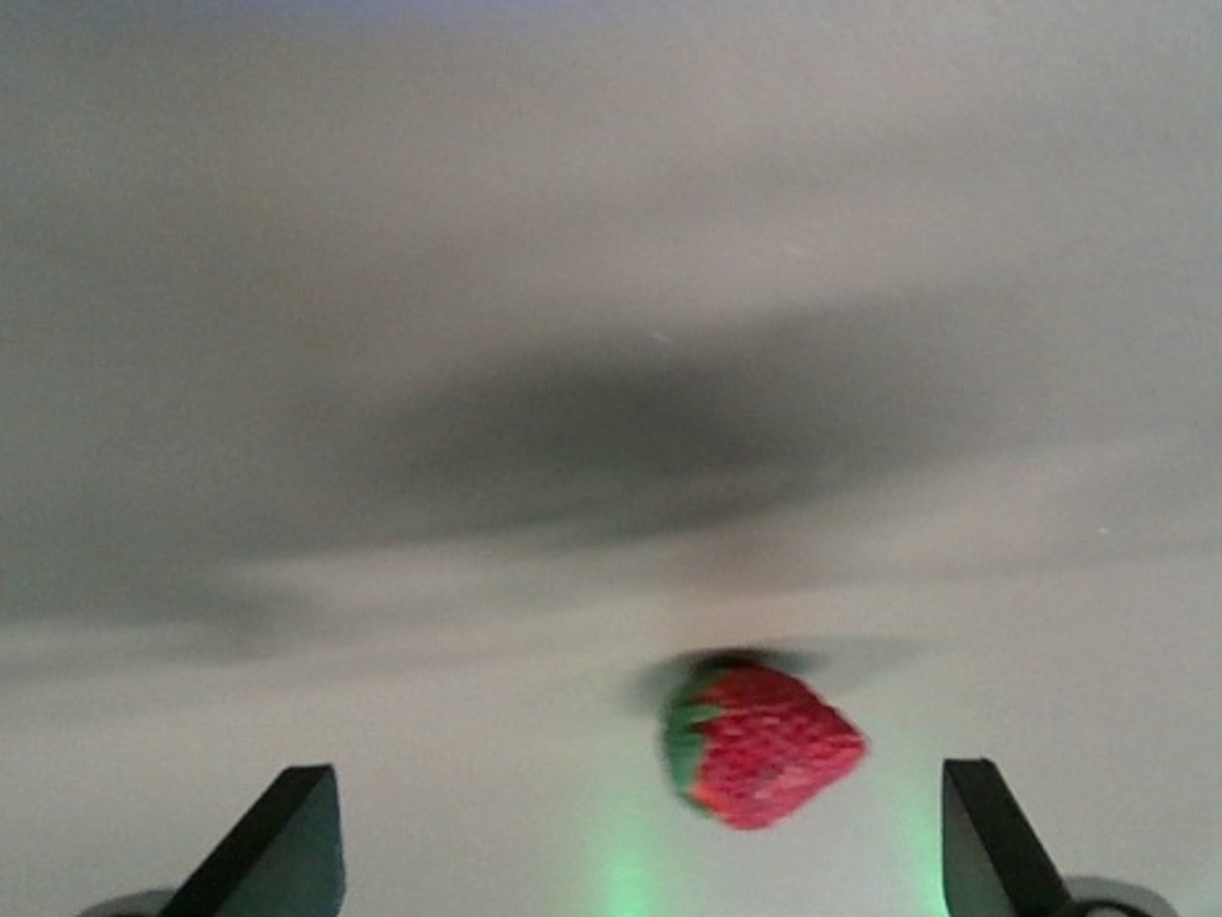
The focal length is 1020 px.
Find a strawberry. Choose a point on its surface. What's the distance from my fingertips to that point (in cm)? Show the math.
Where the fingertips would meet: at (642, 776), depth ≈ 16.4 cm
Strawberry: at (751, 744), depth ≈ 19.6 cm
Forward = object depth - fingertip depth = 19.6 - 16.4 = 3.2 cm
Right of the fingertips ≈ 1.9 cm
Down from the fingertips ≈ 0.6 cm
Straight-line distance = √(forward² + right² + down²) = √(3.2² + 1.9² + 0.6²) = 3.8 cm
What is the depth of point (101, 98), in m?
0.104
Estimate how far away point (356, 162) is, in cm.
11.3
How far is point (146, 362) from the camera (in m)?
0.131
